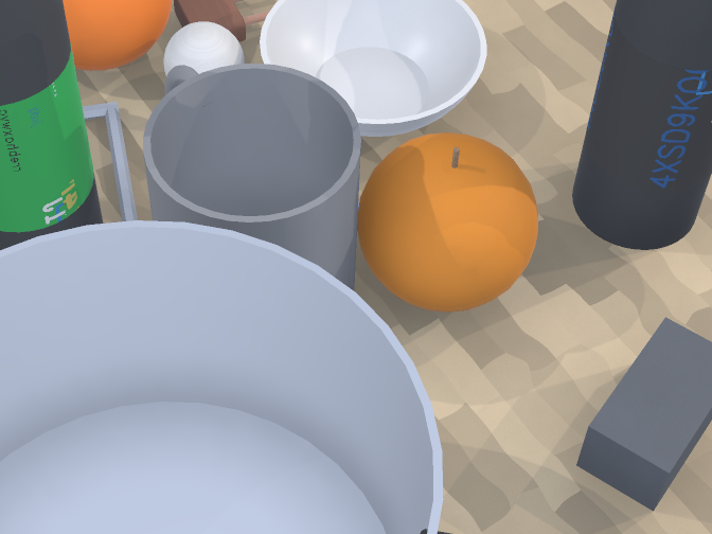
Which one's nearer, the hex key at column 116, row 155 or the block at column 658, row 413? Use a full sentence.
Checking the hex key at column 116, row 155 against the block at column 658, row 413, the one with less depth is the block.
Give me the depth of pixel column 109, row 27. Use a full sentence.
Pixel column 109, row 27 has a depth from the camera of 25.7 inches.
Guess how far pixel column 252, row 528 is from the lens. Use a full sentence.
The estimated depth of pixel column 252, row 528 from the camera is 21.2 inches.
how far away is pixel column 616, row 142 from the camera in this shot
Use a full sentence.
The z-distance from the camera to pixel column 616, row 142 is 23.4 inches.
I want to know how far the bowl at column 381, row 55 is from the camera. Use a full sentence.
Judging by eye, the bowl at column 381, row 55 is 27.8 inches from the camera.
What's the camera's distance to pixel column 439, row 457? Use a full sentence.
The distance between the lens and pixel column 439, row 457 is 17.1 inches.
